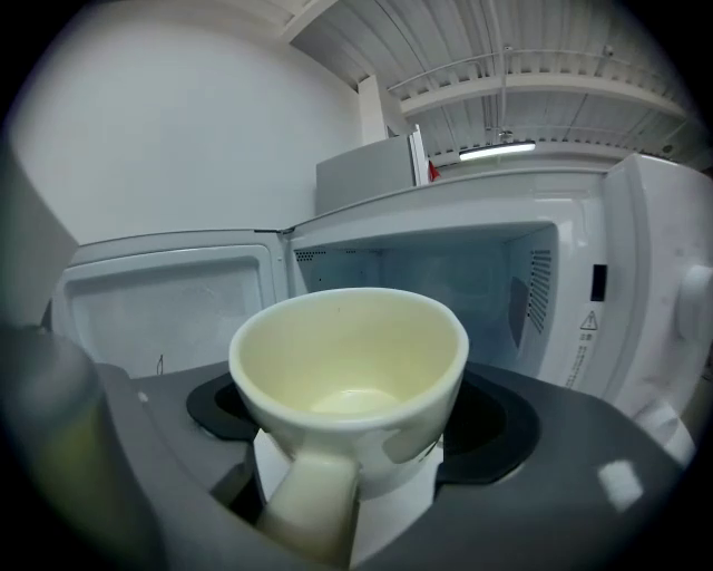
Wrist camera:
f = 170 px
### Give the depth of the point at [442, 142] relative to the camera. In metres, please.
2.20

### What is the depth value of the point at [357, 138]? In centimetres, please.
121

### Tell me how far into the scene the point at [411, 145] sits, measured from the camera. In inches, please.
22

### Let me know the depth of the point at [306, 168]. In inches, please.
34

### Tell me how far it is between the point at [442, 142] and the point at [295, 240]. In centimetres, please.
341

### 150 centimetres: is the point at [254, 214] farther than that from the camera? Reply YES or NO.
NO.

